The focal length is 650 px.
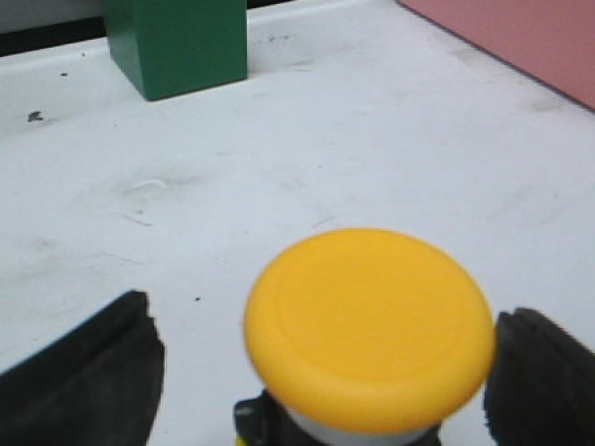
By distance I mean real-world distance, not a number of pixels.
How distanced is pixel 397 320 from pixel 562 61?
234 mm

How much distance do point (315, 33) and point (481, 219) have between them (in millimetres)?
156

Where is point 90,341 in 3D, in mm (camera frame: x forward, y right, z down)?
(95, -29, 17)

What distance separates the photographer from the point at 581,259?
219 millimetres

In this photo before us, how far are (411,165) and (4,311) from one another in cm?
15.2

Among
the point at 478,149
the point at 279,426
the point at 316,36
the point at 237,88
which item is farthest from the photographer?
the point at 316,36

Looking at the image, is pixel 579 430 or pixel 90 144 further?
pixel 90 144

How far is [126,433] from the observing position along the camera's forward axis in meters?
0.10

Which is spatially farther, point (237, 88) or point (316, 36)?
point (316, 36)

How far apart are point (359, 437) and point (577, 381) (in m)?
0.03

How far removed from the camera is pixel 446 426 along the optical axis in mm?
169

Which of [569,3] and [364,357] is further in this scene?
[569,3]

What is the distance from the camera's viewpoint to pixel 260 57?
31.8 centimetres

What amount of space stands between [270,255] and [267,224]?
0.050 feet

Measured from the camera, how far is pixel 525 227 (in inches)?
9.10

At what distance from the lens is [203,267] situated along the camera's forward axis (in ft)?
0.69

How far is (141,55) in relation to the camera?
0.27 metres

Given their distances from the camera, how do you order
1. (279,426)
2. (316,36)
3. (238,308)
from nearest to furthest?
1. (279,426)
2. (238,308)
3. (316,36)

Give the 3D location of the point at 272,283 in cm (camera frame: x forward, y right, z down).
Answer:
(9.9, -0.4, 0.9)

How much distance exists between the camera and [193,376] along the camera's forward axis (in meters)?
0.18

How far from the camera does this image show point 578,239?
226mm

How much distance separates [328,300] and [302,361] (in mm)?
11

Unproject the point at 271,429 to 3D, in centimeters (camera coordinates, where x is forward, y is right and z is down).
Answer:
(11.7, -0.4, 3.6)
